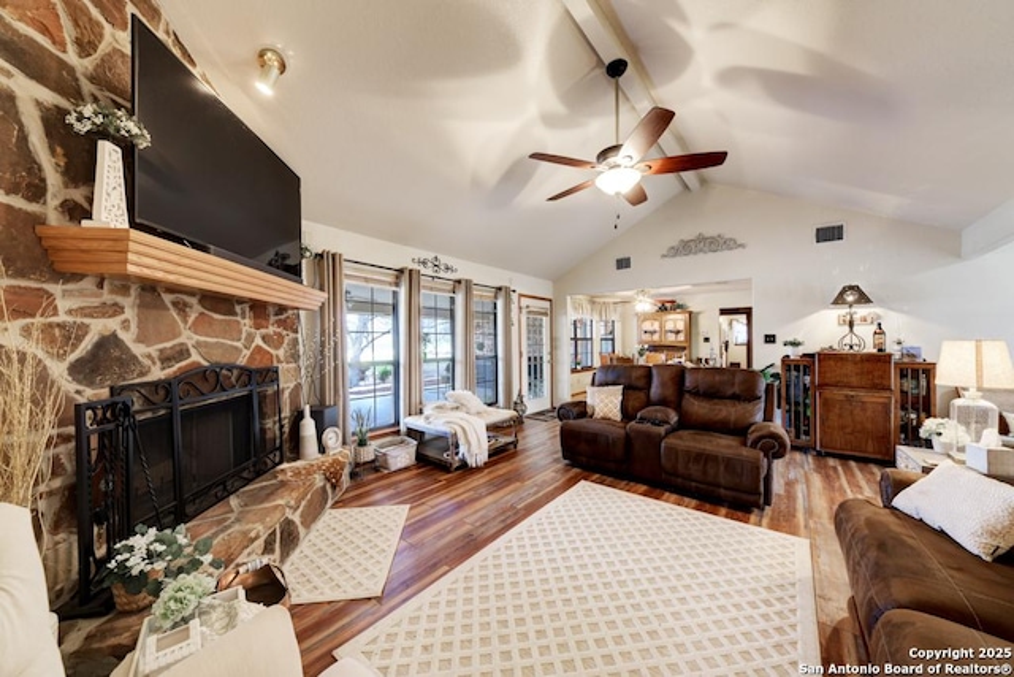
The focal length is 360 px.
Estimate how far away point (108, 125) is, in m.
1.54
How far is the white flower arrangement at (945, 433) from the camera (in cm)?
251.6
